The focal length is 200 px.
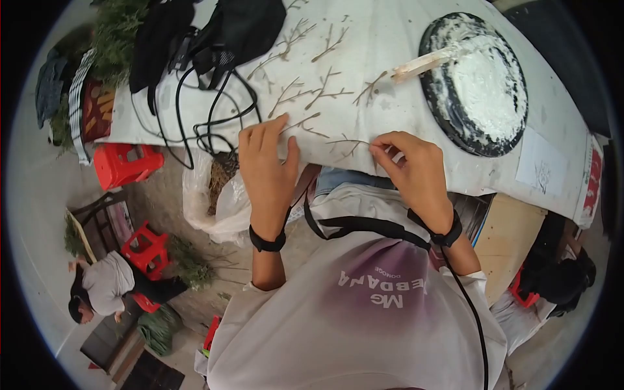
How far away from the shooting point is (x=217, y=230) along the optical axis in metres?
0.742

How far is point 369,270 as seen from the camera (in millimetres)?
273

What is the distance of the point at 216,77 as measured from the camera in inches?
11.43

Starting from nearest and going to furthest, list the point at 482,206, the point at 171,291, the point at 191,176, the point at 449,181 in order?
the point at 449,181 → the point at 191,176 → the point at 482,206 → the point at 171,291

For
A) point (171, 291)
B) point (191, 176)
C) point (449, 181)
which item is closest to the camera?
point (449, 181)

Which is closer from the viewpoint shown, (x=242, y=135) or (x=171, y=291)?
(x=242, y=135)

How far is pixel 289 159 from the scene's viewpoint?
0.299 meters

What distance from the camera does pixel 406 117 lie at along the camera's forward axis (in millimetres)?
288

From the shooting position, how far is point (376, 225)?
0.382 meters

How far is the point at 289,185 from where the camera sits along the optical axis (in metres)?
0.288

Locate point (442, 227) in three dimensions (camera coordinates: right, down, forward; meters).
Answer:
(0.186, 0.051, 0.236)

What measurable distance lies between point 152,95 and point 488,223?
1145 millimetres

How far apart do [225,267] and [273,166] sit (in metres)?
1.550

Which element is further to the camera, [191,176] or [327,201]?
[191,176]

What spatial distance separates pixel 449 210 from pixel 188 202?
82.1 centimetres

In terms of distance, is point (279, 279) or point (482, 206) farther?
point (482, 206)

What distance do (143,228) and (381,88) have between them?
2.279 m

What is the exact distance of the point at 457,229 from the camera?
236 mm

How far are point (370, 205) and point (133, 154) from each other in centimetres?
185.2

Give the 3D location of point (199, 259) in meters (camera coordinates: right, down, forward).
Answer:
(-1.015, 0.619, 1.534)

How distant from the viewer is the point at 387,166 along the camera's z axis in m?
0.266

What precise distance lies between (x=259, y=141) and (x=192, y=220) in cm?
61.2

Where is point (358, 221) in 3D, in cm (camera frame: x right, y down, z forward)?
(9.8, 6.4, 40.4)
